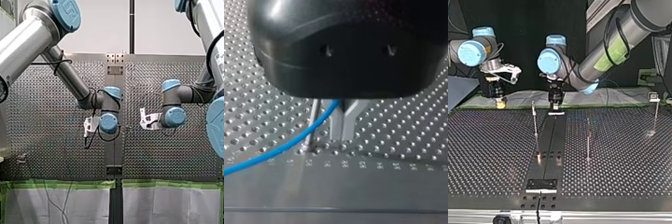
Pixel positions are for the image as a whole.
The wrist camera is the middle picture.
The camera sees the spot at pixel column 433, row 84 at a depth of 47.0 cm.
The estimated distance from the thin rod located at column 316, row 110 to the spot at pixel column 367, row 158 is 8.7 cm.
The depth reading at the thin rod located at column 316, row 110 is 27.9 cm.
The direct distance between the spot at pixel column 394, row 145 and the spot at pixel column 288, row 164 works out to 13.2 cm.
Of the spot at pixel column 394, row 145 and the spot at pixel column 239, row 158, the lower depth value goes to the spot at pixel column 239, row 158.
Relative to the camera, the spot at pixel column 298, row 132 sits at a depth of 32.9 cm.
